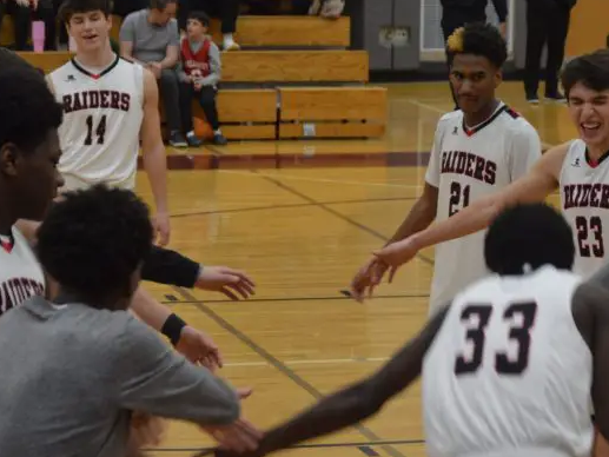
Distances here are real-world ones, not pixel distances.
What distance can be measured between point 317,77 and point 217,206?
5387 millimetres

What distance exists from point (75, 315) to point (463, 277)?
3704mm

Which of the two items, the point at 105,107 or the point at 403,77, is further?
the point at 403,77

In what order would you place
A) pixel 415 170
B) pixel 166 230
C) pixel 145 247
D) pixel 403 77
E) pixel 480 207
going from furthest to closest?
pixel 403 77, pixel 415 170, pixel 166 230, pixel 480 207, pixel 145 247

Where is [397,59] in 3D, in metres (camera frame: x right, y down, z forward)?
(1.40, -2.54, 26.15)

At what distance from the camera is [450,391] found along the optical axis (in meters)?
4.17

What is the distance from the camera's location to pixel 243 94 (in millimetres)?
20023

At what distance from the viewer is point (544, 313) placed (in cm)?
412

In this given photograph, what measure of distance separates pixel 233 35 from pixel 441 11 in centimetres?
626

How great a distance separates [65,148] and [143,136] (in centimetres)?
45

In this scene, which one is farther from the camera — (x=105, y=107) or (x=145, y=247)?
(x=105, y=107)

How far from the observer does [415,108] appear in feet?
75.8

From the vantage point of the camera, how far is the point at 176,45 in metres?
19.1

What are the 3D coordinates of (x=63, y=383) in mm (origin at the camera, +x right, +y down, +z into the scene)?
(-514, 330, 3718)

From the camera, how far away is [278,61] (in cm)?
2045

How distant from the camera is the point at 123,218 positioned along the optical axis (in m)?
3.82

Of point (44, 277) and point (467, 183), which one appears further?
point (467, 183)

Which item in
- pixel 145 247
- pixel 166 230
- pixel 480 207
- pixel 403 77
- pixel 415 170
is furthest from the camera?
pixel 403 77

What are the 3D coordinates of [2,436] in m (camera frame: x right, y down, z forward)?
(-0.64, 0.44, 3.73)

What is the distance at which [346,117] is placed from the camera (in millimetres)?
20469

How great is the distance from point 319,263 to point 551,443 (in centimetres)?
927

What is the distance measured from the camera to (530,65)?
23.2 meters

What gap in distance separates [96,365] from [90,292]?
0.18 m
